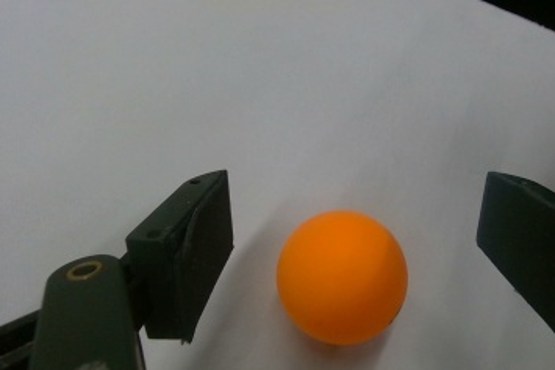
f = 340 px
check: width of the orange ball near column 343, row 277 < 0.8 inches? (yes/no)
No
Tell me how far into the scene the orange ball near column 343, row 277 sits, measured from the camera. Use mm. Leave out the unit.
91
